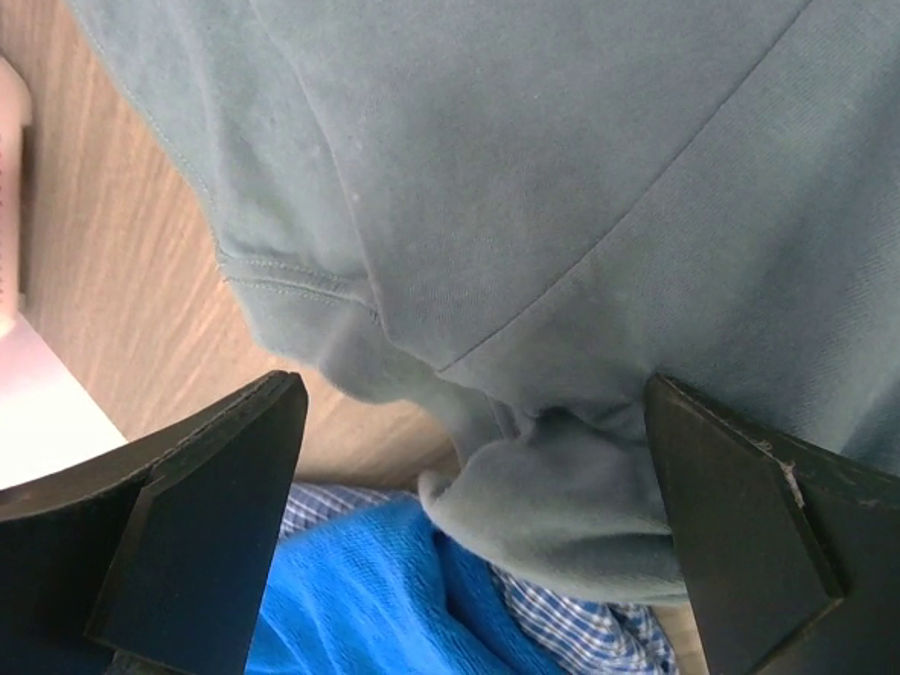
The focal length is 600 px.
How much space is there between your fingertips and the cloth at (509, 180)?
About 0.051m.
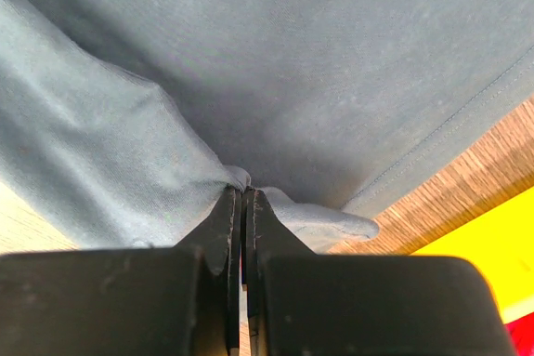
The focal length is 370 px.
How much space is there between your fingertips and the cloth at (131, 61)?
About 0.076m.
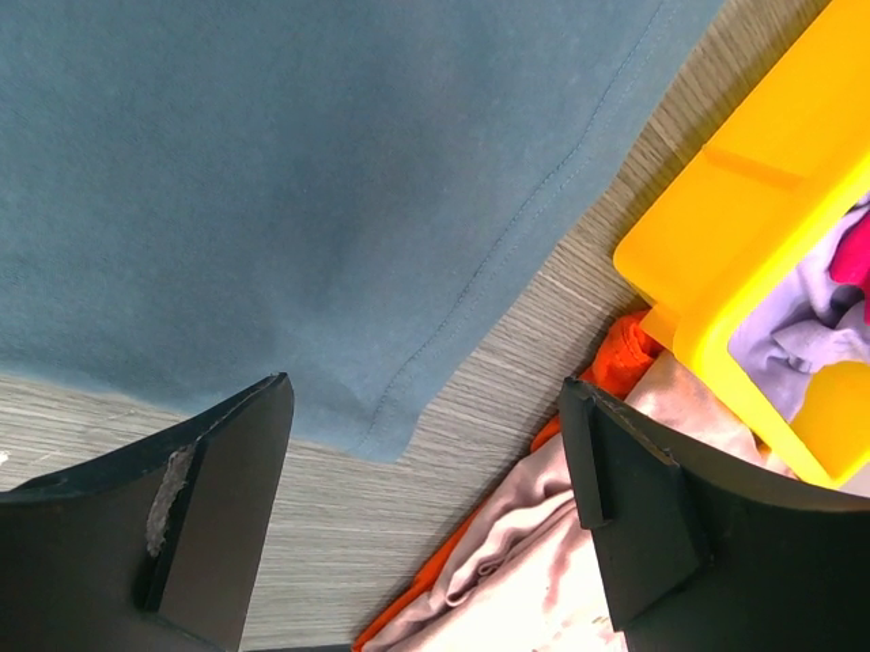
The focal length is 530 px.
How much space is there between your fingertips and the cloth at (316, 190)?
About 0.063m.
